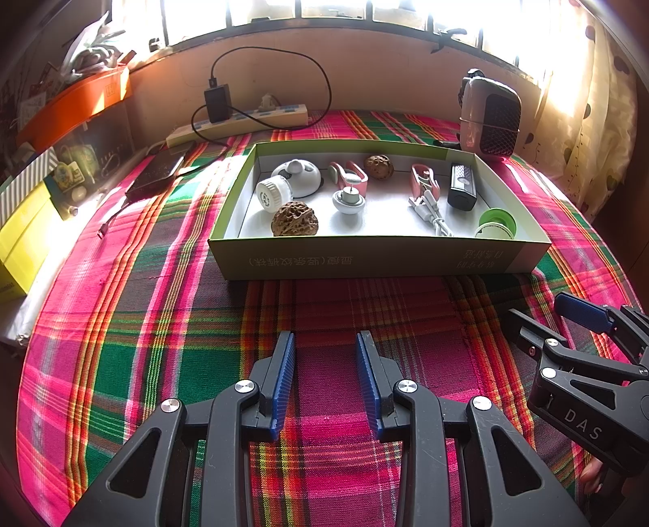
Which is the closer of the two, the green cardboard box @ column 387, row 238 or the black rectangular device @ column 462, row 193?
the green cardboard box
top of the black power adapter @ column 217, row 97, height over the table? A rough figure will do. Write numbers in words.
nine centimetres
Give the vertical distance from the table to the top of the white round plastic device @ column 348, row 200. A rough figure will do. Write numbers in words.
two centimetres
